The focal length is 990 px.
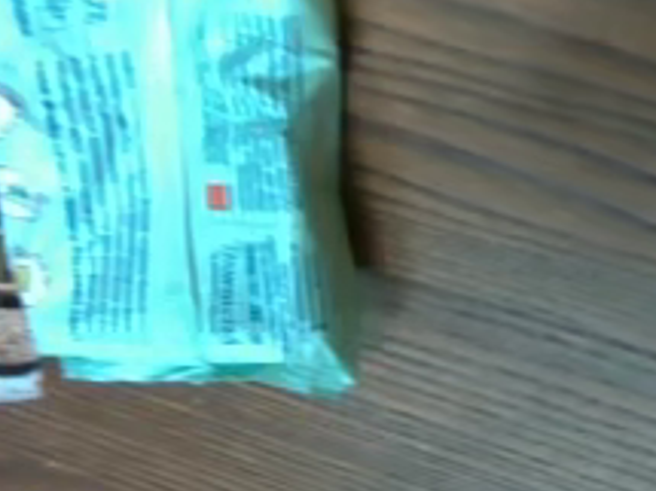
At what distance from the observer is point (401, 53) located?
0.204m

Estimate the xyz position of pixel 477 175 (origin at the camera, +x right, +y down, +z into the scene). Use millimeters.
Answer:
(31, -15, 207)

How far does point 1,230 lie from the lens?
228 millimetres

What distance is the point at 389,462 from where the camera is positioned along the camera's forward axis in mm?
249

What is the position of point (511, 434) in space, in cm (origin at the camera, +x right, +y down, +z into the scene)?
(4.3, 4.4, 23.1)

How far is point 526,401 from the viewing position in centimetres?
22.5

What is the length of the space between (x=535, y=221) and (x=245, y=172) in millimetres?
59

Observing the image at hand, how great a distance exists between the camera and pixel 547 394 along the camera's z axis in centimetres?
22.2

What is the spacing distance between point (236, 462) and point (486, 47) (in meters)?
0.132

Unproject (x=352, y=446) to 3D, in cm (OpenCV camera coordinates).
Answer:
(0.7, 4.9, 25.2)

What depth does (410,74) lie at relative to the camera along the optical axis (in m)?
0.205

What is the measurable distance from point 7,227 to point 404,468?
0.342ft

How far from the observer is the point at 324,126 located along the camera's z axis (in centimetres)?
20.6

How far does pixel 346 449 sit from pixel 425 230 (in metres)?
0.066

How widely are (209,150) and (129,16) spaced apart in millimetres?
29

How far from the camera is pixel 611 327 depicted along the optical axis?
0.208 metres

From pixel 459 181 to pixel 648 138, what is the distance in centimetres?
4.2

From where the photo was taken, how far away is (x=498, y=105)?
0.653 ft
